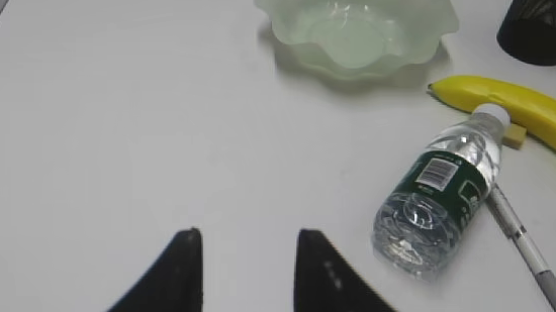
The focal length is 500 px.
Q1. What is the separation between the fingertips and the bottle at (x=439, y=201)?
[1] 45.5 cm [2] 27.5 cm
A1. 2

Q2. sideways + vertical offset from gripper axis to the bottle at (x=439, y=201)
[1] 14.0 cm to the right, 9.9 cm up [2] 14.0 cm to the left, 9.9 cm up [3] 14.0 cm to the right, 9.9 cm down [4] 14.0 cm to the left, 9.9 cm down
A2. 3

